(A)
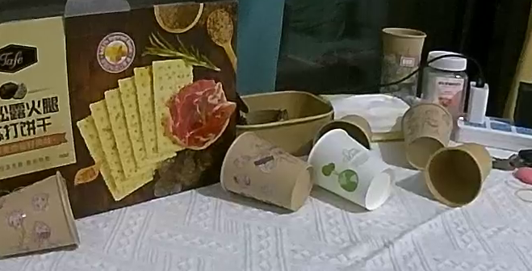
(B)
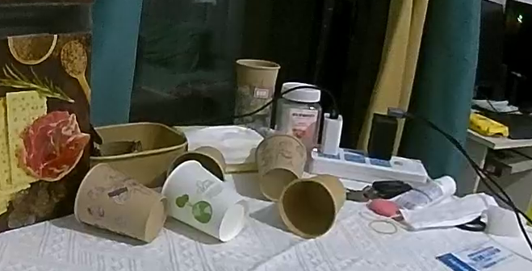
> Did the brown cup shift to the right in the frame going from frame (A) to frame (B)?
no
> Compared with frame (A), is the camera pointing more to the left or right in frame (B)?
right
